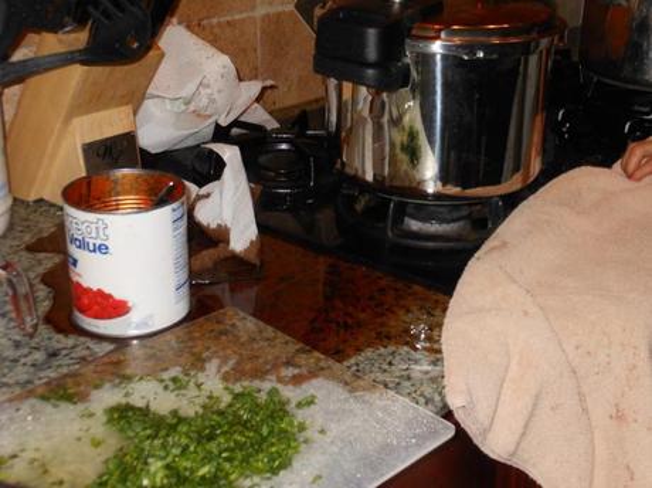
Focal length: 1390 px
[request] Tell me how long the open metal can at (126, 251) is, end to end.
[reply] about 0.13 m
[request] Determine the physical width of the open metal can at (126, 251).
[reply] about 0.09 m
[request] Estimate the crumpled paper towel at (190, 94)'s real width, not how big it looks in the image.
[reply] about 0.12 m
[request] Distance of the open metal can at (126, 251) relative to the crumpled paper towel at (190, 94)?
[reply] about 0.36 m
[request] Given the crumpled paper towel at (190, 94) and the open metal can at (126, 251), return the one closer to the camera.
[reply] the open metal can
